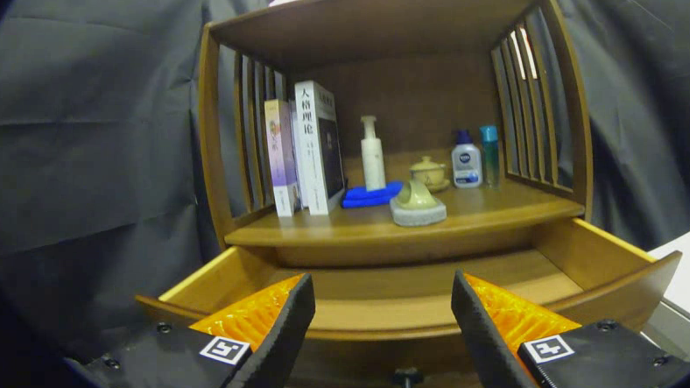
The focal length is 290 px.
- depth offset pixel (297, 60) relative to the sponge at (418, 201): 212 mm
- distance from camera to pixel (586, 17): 742 mm
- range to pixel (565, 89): 297 mm
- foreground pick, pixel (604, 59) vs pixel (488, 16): Pixel (488, 16)
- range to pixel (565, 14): 859 mm
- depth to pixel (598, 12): 650 mm
